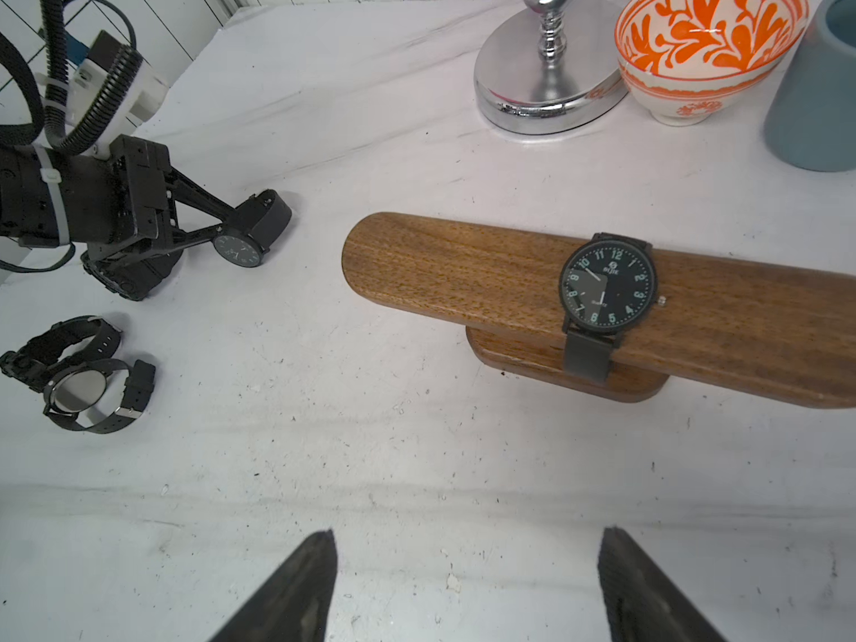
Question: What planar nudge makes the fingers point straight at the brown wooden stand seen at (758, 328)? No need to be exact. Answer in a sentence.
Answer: The move is 115 mm right and 24 mm up.

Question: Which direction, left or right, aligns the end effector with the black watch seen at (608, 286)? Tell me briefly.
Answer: The black watch seen at (608, 286)? right.

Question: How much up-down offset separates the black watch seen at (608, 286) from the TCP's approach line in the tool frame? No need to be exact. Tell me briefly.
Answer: 33 mm up relative to the gripper axis.

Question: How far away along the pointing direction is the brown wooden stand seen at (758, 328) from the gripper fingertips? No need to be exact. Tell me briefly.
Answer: Close to 73 mm.

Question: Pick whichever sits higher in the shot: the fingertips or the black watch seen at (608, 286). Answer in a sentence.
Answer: In the shot, the black watch seen at (608, 286) appears higher than the fingertips.

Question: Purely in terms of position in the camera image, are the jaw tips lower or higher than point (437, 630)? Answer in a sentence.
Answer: In the camera image, the jaw tips appear higher than point (437, 630).

